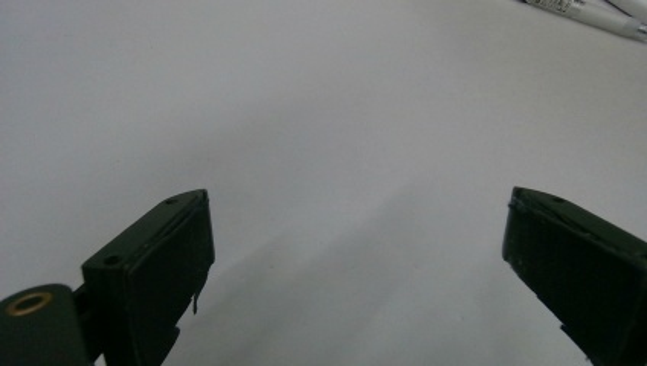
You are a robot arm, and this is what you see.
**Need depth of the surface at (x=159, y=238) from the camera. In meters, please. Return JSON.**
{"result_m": 0.068}

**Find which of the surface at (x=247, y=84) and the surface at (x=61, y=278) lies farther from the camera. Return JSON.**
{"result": "surface at (x=247, y=84)"}

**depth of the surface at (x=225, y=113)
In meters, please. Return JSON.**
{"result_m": 0.165}

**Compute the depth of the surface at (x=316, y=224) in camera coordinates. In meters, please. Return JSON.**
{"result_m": 0.137}

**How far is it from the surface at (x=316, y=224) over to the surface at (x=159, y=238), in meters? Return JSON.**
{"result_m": 0.075}

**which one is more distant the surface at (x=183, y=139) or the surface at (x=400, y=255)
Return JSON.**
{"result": "surface at (x=183, y=139)"}

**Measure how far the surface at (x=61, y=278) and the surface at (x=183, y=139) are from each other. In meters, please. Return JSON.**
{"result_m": 0.072}

